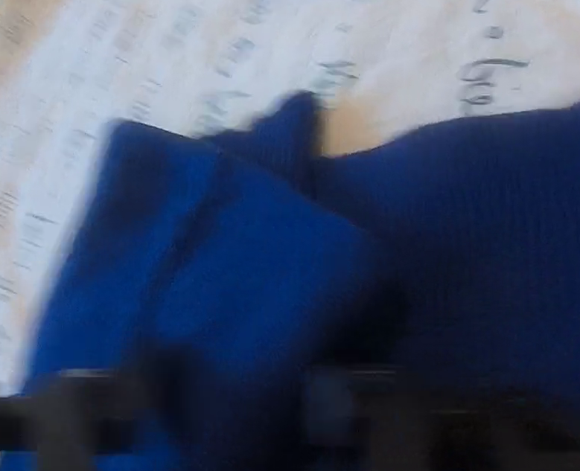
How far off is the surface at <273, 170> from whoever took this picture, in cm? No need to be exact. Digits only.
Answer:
18
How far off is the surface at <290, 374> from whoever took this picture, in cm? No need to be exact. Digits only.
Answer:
12
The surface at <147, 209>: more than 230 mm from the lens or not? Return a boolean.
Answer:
False
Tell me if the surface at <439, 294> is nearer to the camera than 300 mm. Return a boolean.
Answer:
True
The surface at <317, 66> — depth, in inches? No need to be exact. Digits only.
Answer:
9
